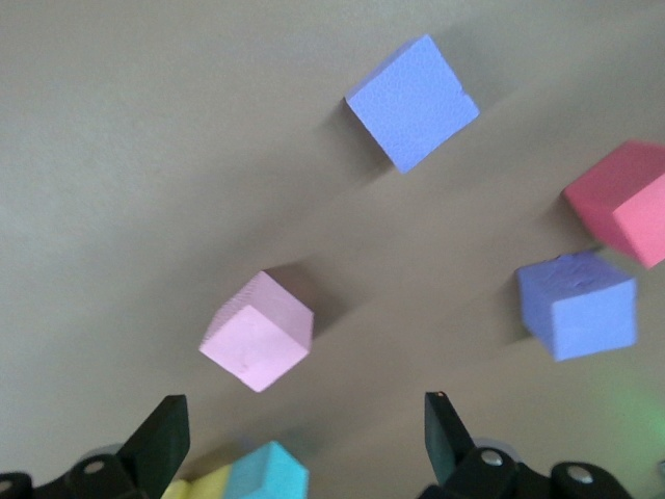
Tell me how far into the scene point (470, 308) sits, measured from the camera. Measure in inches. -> That's 14.5 in.
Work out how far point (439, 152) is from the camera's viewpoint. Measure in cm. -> I'd say 31.3 cm.
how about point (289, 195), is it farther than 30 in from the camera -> No
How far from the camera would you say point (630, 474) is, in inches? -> It's roughly 18.0 in from the lens.
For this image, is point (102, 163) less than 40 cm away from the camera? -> Yes
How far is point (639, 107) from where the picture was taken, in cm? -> 30.0 cm or so.
